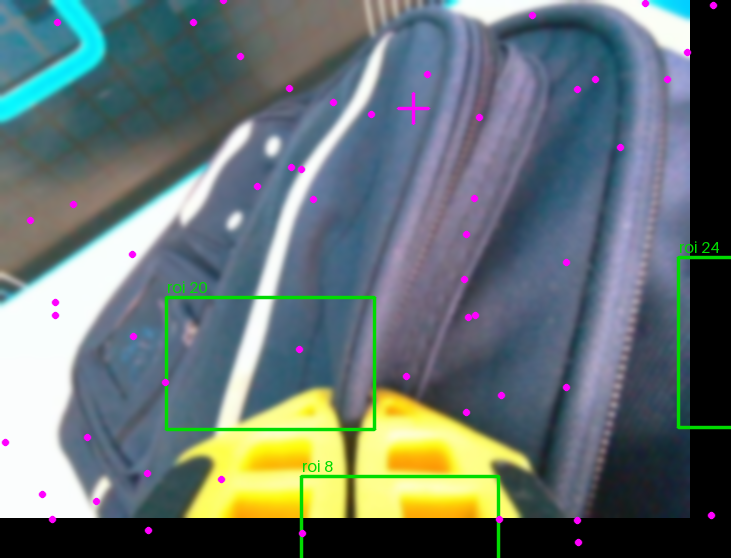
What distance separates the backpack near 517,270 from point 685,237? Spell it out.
three centimetres
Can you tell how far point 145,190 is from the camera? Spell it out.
forty-eight centimetres
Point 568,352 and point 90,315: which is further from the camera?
point 90,315
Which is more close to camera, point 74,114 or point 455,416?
point 455,416
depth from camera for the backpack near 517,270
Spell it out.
eight centimetres
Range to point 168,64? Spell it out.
forty centimetres
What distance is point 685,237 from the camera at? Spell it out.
eight centimetres
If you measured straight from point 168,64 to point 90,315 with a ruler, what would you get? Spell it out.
twenty-six centimetres
